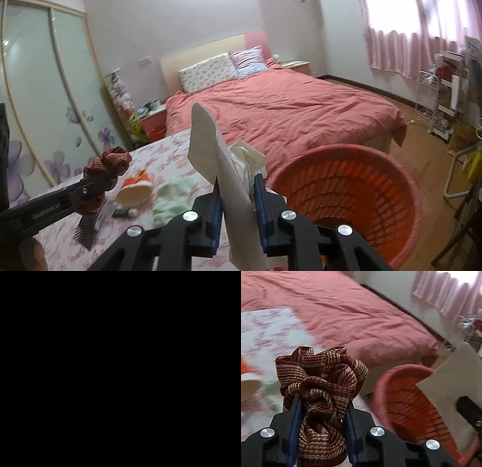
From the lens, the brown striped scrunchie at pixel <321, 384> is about 0.11m away.
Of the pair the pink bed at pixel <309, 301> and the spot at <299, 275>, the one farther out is the spot at <299, 275>.
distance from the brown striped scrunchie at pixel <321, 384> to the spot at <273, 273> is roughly 1.79m
